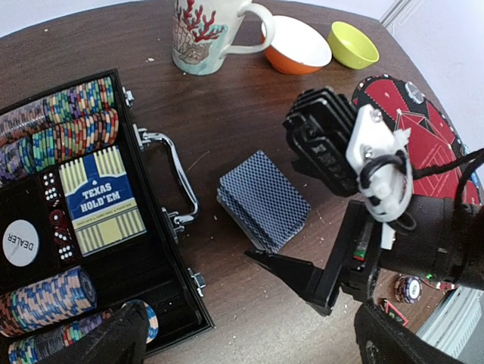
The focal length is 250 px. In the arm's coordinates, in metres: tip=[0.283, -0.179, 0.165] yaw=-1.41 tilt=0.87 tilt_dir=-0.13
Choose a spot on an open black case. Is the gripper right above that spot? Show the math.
Open black case: pixel (163, 251)
Going straight down, the gripper lands at: (203, 300)
Offset right in the picture ~ -0.041 m
Offset up in the picture ~ 0.043 m
Picture right, in the arm's axes = (cos(yaw), sin(yaw)) = (cos(-1.41), sin(-1.41)) = (0.160, -0.987)
Picture up, in the arm's axes = (-sin(yaw), cos(yaw)) = (0.987, 0.160)
Move = offset right * picture right + offset up * picture up = -0.041 * (0.160, -0.987) + 0.043 * (0.987, 0.160) = (0.036, 0.047) m
Goal = tip + move = (0.283, -0.179) + (0.036, 0.047) = (0.319, -0.132) m
Distance to move = sqrt(0.036**2 + 0.047**2) = 0.059 m
Lined up (within 0.02 m)? 0.059 >= 0.02, so no
